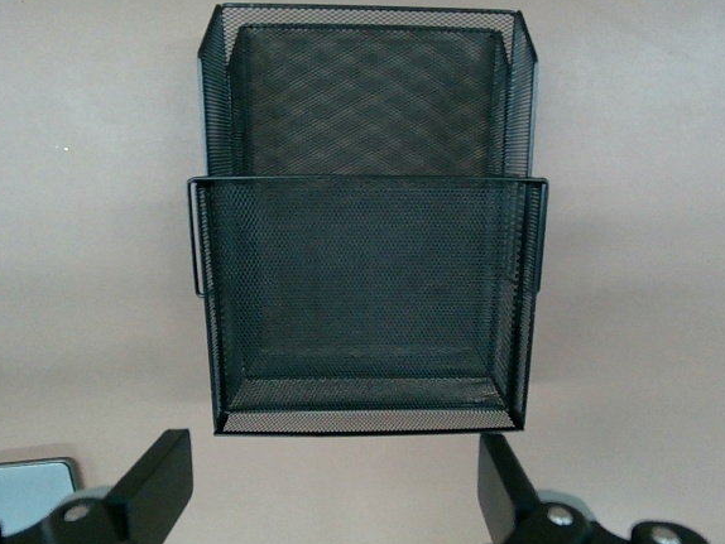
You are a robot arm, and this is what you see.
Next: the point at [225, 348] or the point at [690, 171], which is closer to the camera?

The point at [225, 348].

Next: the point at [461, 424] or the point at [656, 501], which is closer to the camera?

The point at [461, 424].

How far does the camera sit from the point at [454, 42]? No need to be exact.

456 mm.

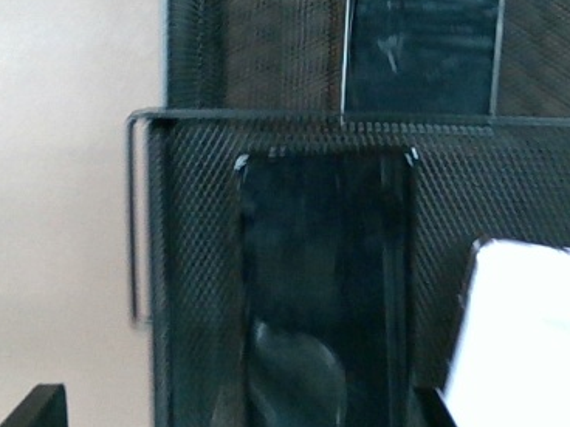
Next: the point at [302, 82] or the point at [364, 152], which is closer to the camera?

The point at [364, 152].

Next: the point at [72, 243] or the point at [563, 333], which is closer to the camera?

The point at [563, 333].

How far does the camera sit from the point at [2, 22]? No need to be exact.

353 mm.

